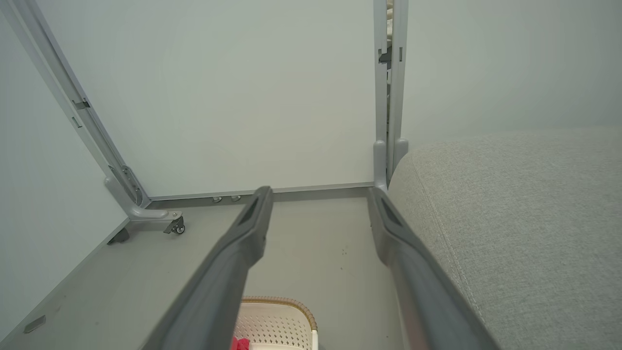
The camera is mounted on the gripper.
Tell me if the basket at pixel x=277, y=315 is farther away than the spot at x=335, y=304.
Answer: no
What's the range from the camera to the spot at x=444, y=202 in inches? A rough figure will do. Reply in plain English.
Answer: From the lens, the spot at x=444, y=202 is about 13 inches away.
the spot at x=446, y=220 vs the spot at x=389, y=144, which is further away
Reply in plain English.
Answer: Depth comparison of the spot at x=446, y=220 and the spot at x=389, y=144: the farther is the spot at x=389, y=144.
the depth at the spot at x=247, y=178 in inches? A rough figure will do. Reply in plain English.
Answer: Measured from the camera, the spot at x=247, y=178 is 36 inches away.
Let me know the depth of the spot at x=481, y=72. [inches] A rough figure will do. Reply in plain English.
Answer: The camera is separated from the spot at x=481, y=72 by 25 inches.
From where this photo was taken, how far away is the spot at x=516, y=60 in inches? A rough figure will do. Reply in plain English.
Answer: Seen from the camera, the spot at x=516, y=60 lies at a depth of 24 inches.
If I drew a straight line from the spot at x=444, y=202 to the basket at pixel x=277, y=315, how long would it be in inches? A rough figure will do. Reply in plain English.
Answer: The segment joining the spot at x=444, y=202 and the basket at pixel x=277, y=315 has a length of 15 inches.
